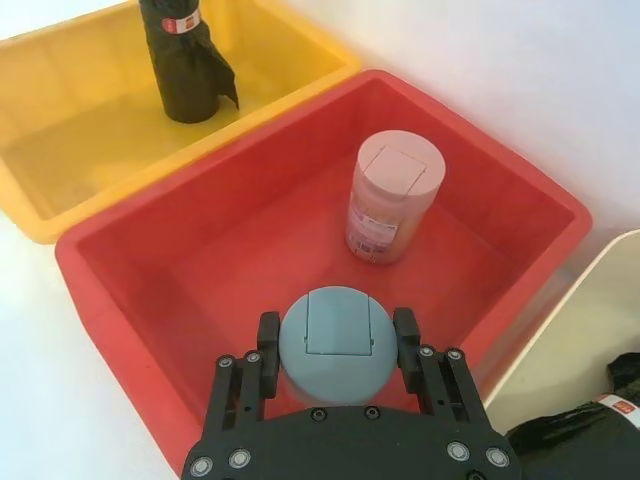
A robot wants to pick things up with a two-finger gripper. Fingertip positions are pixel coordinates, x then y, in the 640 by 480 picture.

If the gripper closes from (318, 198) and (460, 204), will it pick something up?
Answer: Yes

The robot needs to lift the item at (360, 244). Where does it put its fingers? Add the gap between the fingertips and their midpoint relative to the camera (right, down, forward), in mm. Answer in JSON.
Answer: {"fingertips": [[335, 178], [445, 213]], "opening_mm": 71, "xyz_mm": [42, -27, 244]}

